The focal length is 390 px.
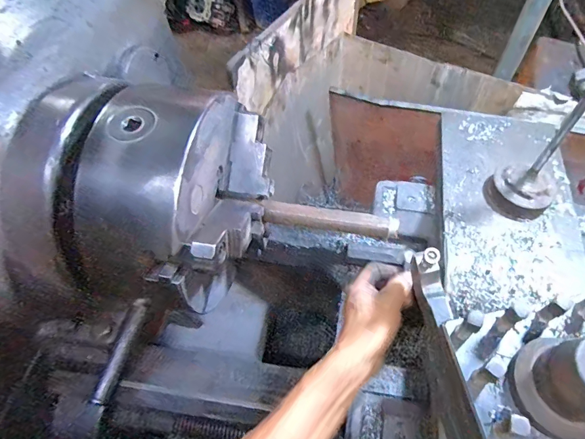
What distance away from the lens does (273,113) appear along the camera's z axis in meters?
0.959

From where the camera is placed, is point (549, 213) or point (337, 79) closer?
point (549, 213)

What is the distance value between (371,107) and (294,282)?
0.509 m

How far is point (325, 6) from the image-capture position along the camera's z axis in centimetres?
100.3

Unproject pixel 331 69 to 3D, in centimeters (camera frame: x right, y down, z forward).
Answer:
(11.4, -43.3, 113.2)

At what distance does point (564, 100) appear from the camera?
91.7 centimetres

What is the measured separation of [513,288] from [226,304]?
0.480m

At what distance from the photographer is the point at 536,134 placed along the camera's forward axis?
61.5 cm

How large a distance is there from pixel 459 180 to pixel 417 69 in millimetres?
606

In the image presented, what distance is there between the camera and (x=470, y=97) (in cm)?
103.5

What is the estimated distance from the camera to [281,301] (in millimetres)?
901

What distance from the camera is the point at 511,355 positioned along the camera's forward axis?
290 millimetres

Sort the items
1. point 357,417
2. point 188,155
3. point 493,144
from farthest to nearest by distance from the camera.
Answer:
point 493,144
point 357,417
point 188,155

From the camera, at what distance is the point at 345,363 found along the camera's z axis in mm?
377

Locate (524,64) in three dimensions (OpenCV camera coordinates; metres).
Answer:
(0.826, -0.552, 1.323)

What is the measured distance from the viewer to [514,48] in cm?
109.2

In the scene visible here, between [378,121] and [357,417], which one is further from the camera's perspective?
[378,121]

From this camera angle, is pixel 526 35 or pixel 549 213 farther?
pixel 526 35

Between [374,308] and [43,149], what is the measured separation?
0.322 m

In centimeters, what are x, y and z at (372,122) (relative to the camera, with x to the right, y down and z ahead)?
(22.7, -27.2, 108.7)

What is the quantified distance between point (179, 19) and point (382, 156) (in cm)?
199.4

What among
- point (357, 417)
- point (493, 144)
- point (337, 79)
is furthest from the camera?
point (337, 79)

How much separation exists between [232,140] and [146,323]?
0.954 ft
